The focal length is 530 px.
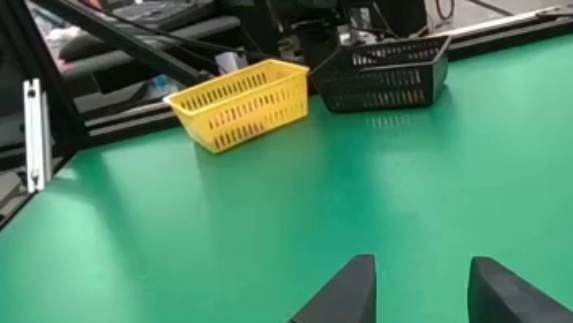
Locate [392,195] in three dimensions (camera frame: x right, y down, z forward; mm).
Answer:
(99, 32, 478)

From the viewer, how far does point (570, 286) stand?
0.306 m

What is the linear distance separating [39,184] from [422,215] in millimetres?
547

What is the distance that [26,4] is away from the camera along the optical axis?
776 mm

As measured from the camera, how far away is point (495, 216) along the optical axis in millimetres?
401

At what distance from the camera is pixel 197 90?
0.737m

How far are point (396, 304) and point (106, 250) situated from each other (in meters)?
0.318

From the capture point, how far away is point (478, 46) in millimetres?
780

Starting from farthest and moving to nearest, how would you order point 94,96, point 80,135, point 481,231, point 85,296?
point 94,96, point 80,135, point 85,296, point 481,231

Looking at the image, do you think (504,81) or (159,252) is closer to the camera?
(159,252)

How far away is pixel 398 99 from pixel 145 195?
0.330m

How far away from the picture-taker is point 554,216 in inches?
14.83

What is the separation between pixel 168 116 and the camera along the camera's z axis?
84.4 centimetres

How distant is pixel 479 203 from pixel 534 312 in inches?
14.68

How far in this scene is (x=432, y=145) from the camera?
1.801ft

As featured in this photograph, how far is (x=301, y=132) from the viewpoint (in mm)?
683

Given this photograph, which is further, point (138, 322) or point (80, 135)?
point (80, 135)

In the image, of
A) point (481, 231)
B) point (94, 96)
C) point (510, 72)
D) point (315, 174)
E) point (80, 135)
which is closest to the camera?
point (481, 231)

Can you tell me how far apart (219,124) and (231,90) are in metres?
0.081

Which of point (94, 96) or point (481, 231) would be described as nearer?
point (481, 231)

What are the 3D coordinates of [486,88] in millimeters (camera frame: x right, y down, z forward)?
(259, -95, 656)

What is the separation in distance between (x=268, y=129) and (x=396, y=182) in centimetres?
26.5

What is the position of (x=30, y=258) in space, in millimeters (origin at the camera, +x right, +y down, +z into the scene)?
(-255, 100, 571)
